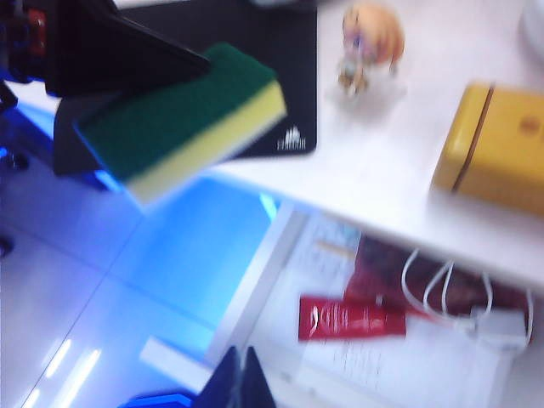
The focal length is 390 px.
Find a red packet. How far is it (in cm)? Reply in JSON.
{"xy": [352, 319], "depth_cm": 44.4}
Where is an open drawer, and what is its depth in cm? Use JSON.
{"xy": [260, 281], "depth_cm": 45.0}
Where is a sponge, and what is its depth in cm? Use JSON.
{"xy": [188, 119], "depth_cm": 20.5}
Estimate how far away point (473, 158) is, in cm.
28.7
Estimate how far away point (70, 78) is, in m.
0.206
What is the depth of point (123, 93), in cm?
22.3
